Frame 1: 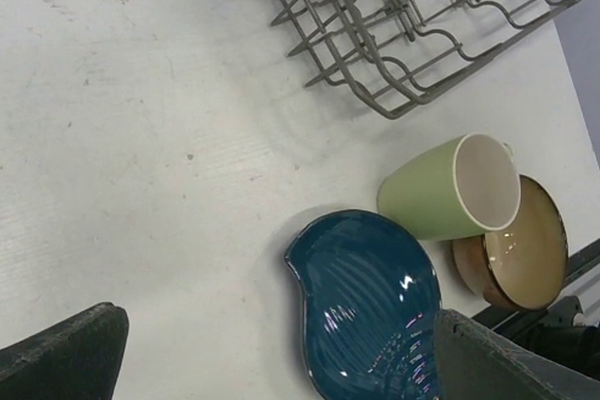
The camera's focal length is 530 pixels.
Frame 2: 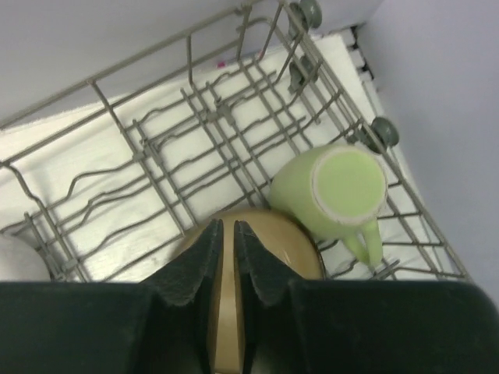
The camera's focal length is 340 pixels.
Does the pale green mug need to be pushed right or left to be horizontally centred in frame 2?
Left.
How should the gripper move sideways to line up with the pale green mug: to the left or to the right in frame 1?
Right.
